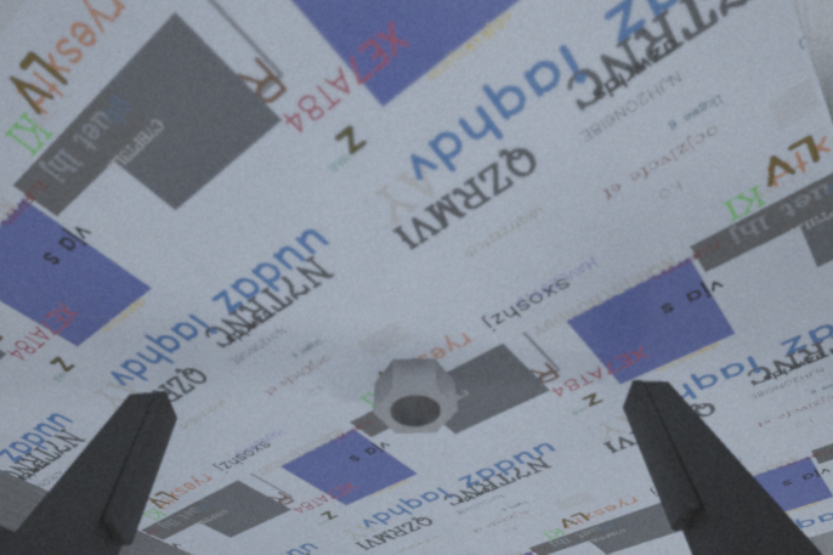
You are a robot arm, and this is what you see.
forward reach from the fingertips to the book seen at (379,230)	0.2in.
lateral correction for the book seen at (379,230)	0.1in to the left.
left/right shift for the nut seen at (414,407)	0.1in to the right.
